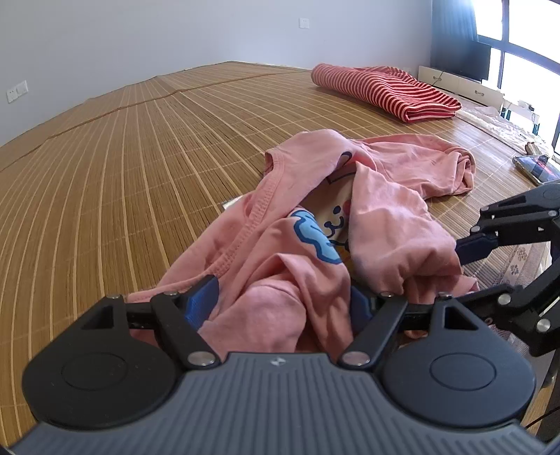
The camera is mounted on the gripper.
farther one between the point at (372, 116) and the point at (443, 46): point at (443, 46)
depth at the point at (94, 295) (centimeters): 16.2
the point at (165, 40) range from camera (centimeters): 120.6
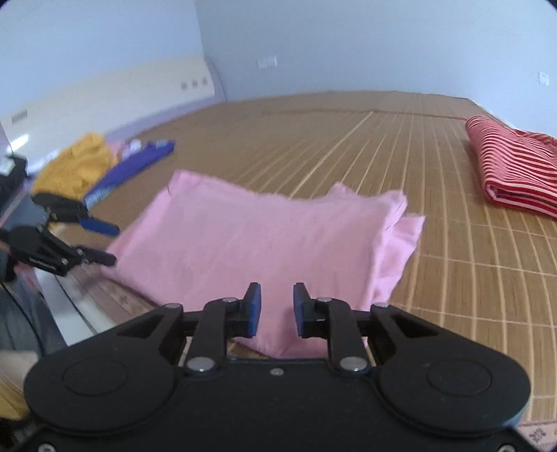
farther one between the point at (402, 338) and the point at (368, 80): point at (368, 80)
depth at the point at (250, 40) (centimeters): 161.9
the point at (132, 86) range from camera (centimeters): 136.0
